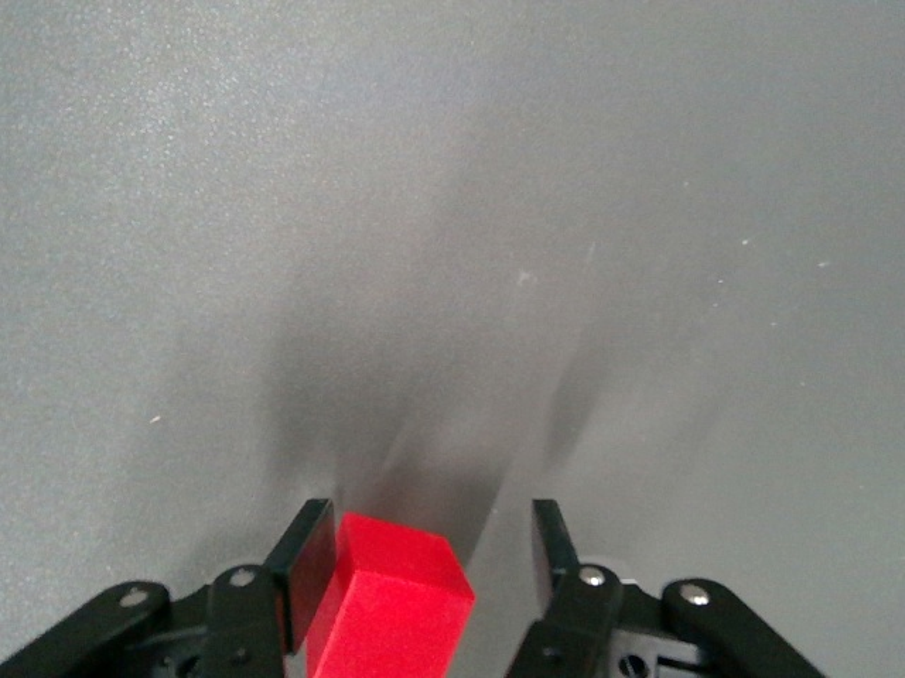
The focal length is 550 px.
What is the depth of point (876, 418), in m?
0.23
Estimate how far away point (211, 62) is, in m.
0.15
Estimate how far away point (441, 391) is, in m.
0.17
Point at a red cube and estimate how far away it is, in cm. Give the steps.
Position in the image: (390, 617)
Opposite edges: (326, 592), (462, 632)
Apparent size = √((462 - 326)² + (632 - 592)²) = 142 px
Physical size ≈ 3.7 cm
Distance = focal length × physical size / apparent size = 550 × 3.7 / 142 = 14.3 cm
